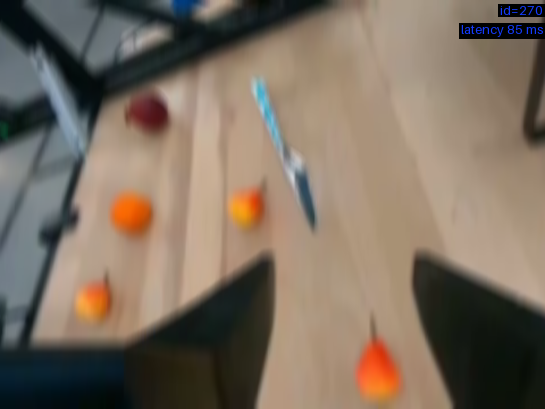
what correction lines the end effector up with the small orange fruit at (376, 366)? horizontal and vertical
33 millimeters right and 118 millimeters down
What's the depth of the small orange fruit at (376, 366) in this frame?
About 228 millimeters
